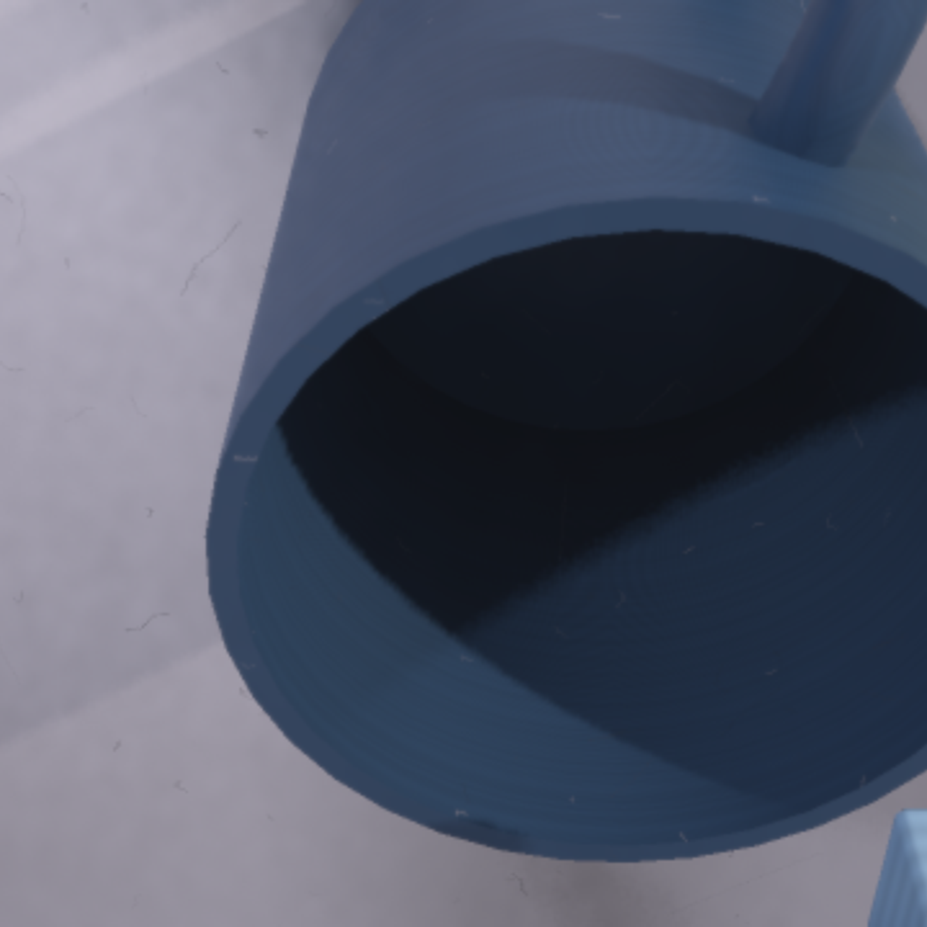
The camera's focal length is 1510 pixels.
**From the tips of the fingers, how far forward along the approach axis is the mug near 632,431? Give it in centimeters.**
approx. 10.0cm

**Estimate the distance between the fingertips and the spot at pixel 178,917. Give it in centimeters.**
approx. 19.2cm

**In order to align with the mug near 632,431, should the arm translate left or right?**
right

